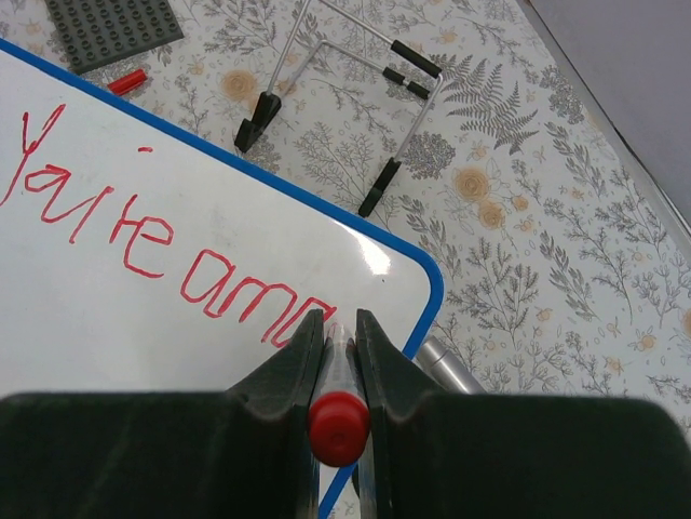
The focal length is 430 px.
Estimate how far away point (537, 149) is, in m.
0.49
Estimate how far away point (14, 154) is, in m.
0.22
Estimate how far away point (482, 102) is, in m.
0.50
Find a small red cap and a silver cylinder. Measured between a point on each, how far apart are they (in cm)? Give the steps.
Small red cap: pixel (339, 416), depth ≈ 6.7 cm
Silver cylinder: pixel (437, 361), depth ≈ 40.7 cm
Offset in the image plane ≈ 11.3 cm
Depth offset = 40.7 - 6.7 = 34.0 cm
Total distance = √(offset in the image plane² + depth offset²) = √(11.3² + 34.0²) = 35.8 cm
